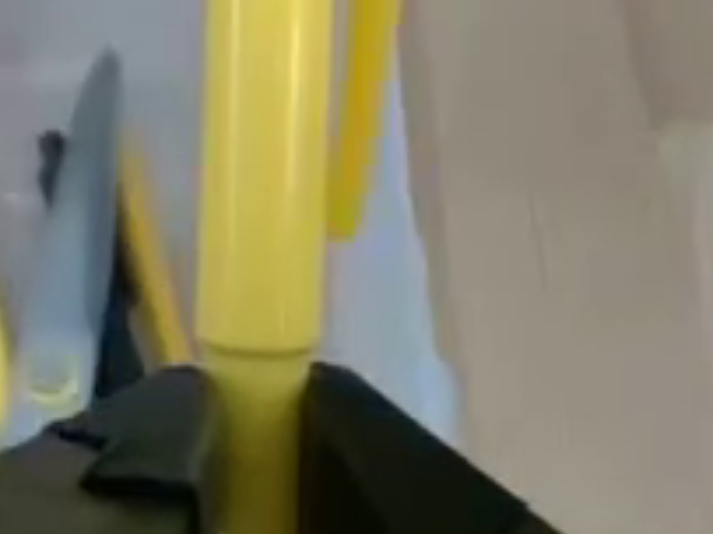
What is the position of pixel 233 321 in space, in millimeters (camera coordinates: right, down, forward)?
(-11, 5, 102)

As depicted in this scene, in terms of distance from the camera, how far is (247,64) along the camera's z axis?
0.101m

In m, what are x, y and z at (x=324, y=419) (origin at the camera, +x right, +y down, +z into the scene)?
(-0.003, 0.012, 0.092)

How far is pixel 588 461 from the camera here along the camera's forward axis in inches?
8.92

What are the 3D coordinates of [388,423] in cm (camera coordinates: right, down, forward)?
(0.2, 1.2, 9.2)

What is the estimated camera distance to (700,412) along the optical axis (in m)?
0.232

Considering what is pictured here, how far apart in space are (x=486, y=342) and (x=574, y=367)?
17mm

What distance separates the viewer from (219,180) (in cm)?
10.2

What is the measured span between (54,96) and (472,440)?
116mm

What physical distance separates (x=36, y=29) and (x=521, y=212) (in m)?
0.112

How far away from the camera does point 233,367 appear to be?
102mm

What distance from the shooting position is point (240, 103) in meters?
0.101

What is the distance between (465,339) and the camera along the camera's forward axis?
0.771 feet

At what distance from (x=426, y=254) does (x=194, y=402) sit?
0.501 ft

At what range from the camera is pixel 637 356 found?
0.775 ft

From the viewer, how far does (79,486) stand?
0.071 meters

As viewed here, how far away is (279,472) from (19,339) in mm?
129

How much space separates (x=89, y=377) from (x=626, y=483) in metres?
0.102
